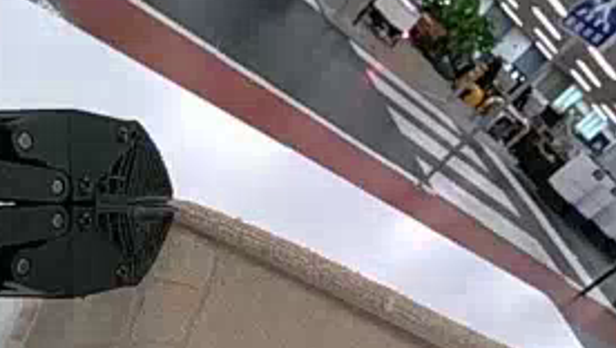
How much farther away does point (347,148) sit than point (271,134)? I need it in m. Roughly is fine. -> 0.7
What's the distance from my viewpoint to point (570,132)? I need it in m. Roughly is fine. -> 7.1
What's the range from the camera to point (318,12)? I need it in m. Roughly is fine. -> 6.6
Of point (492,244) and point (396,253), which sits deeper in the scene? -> point (492,244)
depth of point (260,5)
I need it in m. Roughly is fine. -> 4.8
